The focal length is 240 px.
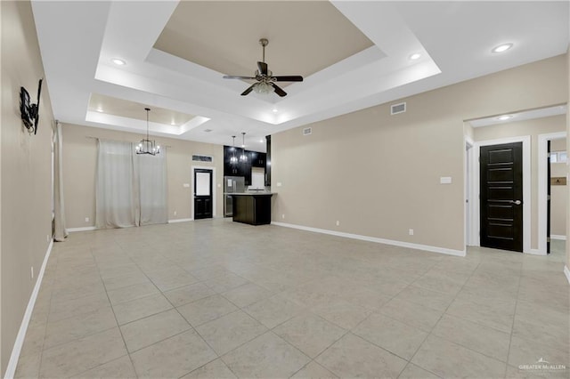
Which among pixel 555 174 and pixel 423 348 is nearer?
pixel 423 348

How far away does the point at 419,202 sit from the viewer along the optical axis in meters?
4.54

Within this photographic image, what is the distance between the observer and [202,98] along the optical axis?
4.98 metres

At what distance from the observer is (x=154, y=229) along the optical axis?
23.0 ft

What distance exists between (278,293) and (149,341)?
1.29 metres

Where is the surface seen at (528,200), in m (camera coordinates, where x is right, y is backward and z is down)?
(4.59, -4.44, 0.21)

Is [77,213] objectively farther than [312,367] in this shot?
Yes

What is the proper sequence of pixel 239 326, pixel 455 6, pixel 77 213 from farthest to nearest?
pixel 77 213, pixel 455 6, pixel 239 326

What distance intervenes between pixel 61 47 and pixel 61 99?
2362 millimetres

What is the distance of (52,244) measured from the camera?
5.02 m

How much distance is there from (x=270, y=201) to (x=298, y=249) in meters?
3.48

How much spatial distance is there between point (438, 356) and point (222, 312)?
5.92 ft

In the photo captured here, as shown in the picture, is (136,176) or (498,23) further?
(136,176)

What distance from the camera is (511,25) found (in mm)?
2682

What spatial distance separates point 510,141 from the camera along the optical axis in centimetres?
463

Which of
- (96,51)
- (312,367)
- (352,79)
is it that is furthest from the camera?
(352,79)

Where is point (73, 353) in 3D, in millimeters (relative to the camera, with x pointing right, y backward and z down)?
(-1539, -1714, 1195)

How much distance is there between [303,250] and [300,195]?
8.49 ft

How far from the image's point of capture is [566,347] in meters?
1.78

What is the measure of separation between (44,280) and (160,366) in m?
2.73

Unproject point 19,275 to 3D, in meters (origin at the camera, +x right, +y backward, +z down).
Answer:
(-2.18, -1.93, 0.70)

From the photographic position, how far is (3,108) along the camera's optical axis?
154 centimetres

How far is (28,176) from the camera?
240cm
